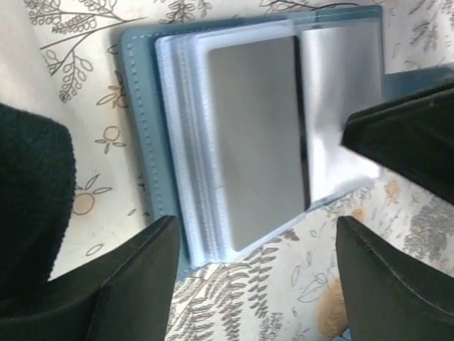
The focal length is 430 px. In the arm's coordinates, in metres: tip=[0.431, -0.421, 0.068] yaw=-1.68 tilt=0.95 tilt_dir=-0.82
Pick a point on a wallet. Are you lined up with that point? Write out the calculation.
Wallet: pixel (247, 87)
Spot straight below the gripper: (197, 196)
Gap right in the image ≈ 0.024 m
Gap up in the image ≈ 0.044 m
Image right, in the arm's axes = (cos(yaw), sin(yaw)) = (cos(-1.68), sin(-1.68)) = (-0.109, -0.994)
Image up, in the arm's axes = (-sin(yaw), cos(yaw)) = (0.994, -0.109)
Move = gap right × image right + gap up × image up = 0.024 × (-0.109, -0.994) + 0.044 × (0.994, -0.109) = (0.041, -0.029) m
New position = tip + move = (0.431, -0.421) + (0.041, -0.029) = (0.472, -0.450) m
Distance to move = √(0.041² + (-0.029)²) = 0.050 m
Lined up (within 0.02 m)? 0.050 ≥ 0.02, so no
